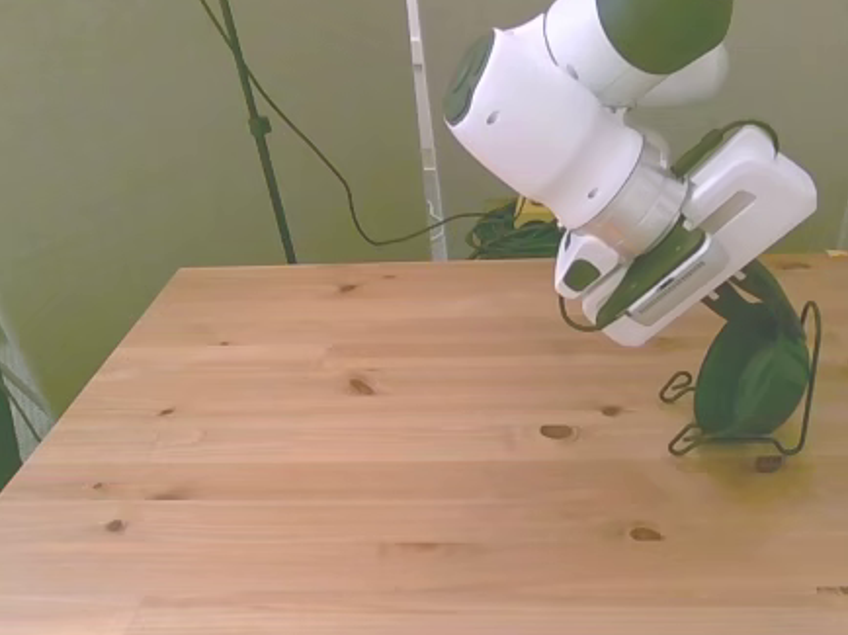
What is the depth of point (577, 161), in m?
0.521
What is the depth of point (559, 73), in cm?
52.5
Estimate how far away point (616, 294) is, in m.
0.618
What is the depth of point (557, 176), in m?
0.525
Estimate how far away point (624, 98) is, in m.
0.562
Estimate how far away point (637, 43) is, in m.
0.503
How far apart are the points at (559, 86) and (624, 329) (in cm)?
21.2
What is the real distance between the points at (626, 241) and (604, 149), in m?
0.067
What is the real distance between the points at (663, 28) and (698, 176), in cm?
11.2
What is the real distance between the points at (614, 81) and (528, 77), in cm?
7.0
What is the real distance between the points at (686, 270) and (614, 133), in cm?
12.4
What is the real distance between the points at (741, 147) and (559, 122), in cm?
13.0
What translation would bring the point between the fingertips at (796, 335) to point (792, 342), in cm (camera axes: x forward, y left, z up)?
-0.8, 0.6, -0.6
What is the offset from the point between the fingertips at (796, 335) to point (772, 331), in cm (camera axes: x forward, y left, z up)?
-1.3, 2.4, 0.3
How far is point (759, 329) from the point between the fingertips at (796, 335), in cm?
3.7
